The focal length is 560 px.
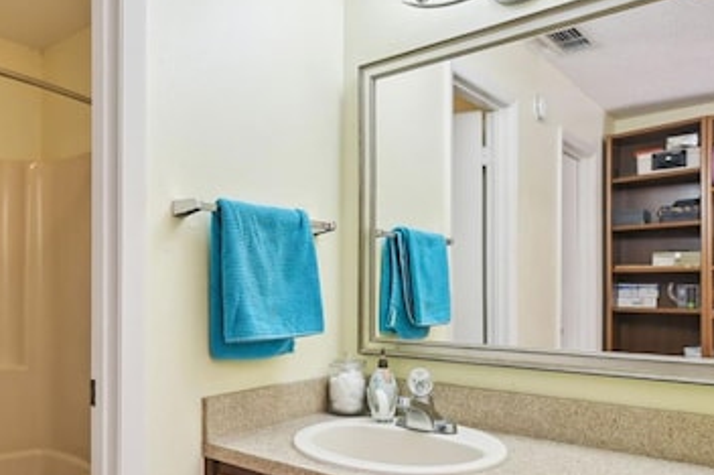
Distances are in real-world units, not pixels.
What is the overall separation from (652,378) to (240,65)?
1257 millimetres

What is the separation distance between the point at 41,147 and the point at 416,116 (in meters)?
2.08

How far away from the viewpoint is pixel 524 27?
1613 millimetres

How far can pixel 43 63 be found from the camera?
283cm

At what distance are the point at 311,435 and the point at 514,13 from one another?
4.05ft

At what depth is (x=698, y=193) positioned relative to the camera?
4.53 feet

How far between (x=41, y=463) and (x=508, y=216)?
8.28 feet

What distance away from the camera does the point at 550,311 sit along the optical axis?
1543mm

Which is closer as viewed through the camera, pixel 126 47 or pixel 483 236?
pixel 126 47

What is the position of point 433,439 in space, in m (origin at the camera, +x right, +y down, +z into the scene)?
(0.18, 0.52, 1.45)

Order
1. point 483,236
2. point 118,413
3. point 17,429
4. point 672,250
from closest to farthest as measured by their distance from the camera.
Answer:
point 118,413 < point 672,250 < point 483,236 < point 17,429

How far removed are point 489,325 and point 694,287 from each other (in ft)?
1.55

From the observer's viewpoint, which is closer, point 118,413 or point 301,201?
point 118,413

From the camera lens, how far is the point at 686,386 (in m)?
1.35

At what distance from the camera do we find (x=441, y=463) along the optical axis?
56.1 inches

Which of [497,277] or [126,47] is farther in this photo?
[497,277]

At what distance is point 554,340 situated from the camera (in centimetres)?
152

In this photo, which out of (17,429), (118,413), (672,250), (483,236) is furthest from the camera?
(17,429)

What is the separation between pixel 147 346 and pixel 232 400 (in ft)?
0.97

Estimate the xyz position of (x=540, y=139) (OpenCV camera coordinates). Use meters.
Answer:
(0.47, -0.25, 1.61)

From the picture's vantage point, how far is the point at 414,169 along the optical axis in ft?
5.90

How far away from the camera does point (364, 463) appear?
117cm

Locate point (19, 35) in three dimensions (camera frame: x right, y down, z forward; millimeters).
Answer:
(-1685, -1002, 2652)
